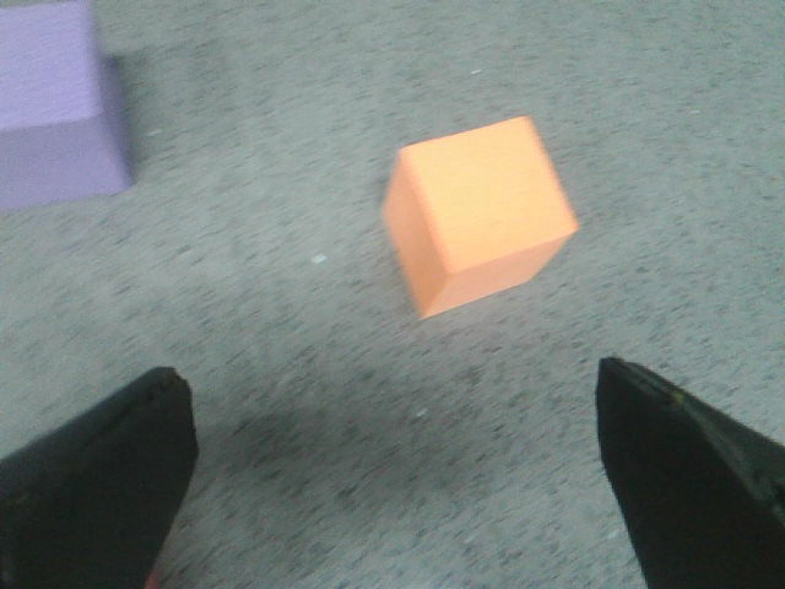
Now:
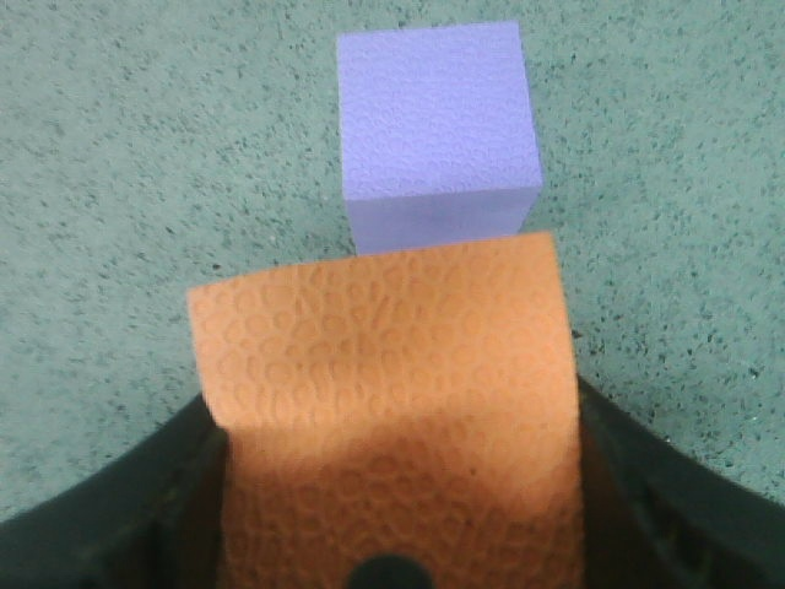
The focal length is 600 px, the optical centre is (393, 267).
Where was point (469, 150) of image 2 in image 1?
[31, 97]
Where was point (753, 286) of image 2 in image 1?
[320, 198]
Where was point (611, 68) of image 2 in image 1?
[214, 51]
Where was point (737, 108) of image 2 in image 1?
[310, 75]
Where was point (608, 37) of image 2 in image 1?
[212, 28]
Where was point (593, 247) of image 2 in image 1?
[199, 183]
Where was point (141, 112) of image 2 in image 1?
out of view
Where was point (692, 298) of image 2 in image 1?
[275, 212]
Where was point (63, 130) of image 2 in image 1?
out of view
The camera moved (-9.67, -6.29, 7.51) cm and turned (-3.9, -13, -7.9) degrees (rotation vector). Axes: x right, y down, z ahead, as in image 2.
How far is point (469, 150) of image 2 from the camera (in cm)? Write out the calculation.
In image 1: (31, 97)
Lens distortion: small
Without the rotation = (31, 97) rotated by (3.9, 13, 7.9) degrees = (217, 35)
Parallax in x = 217 - 469 = -252 px
Pixels from centre = 217 - 393 = -176 px
Depth = (focal length × move right - pixels from centre × move ahead) / parallax = (600 × (-9.67) - (-176) × 7.51) / (-252) = (-5802 - (-1321.76)) / (-252) = -4480.24 / (-252) = 17.8 cm
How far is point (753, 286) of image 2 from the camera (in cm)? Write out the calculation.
In image 1: (320, 198)
Lens distortion: small
Without the rotation = (320, 198) rotated by (3.9, 13, 7.9) degrees = (469, 156)
Parallax in x = 469 - 753 = -284 px
Pixels from centre = 469 - 393 = 76 px
Depth = (focal length × move right - pixels from centre × move ahead) / parallax = (600 × (-9.67) - 76 × 7.51) / (-284) = (-5802 - 570.76) / (-284) = -6372.76 / (-284) = 22.4 cm
